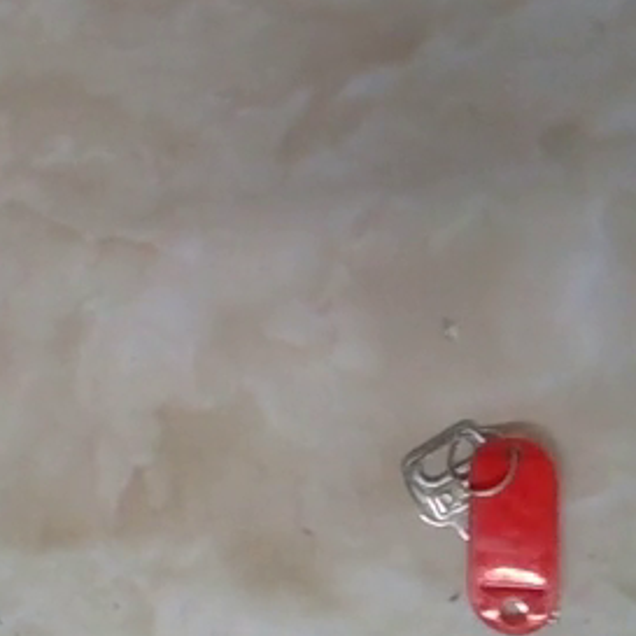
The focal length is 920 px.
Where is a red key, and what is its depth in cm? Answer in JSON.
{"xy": [509, 532], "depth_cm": 22.5}
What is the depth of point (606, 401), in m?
0.232
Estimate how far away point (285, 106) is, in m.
0.253
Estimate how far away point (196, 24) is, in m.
0.260
